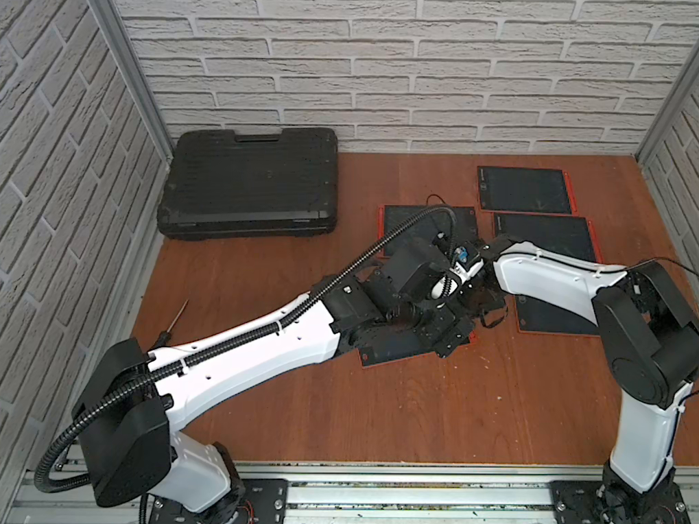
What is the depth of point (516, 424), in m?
0.839
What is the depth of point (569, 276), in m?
0.589
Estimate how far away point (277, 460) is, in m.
0.804
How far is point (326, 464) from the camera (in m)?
0.818
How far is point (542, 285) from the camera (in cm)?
62.4
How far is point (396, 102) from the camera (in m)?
1.155
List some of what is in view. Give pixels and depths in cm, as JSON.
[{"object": "red tablet", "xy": [435, 239], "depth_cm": 82.1}, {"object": "red tablet", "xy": [526, 189], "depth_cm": 116.1}, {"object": "black plastic tool case", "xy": [218, 183], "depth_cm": 106.9}]
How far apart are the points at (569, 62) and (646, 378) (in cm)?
76.1
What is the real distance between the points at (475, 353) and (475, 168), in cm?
46.6
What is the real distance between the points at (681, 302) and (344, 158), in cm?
84.1
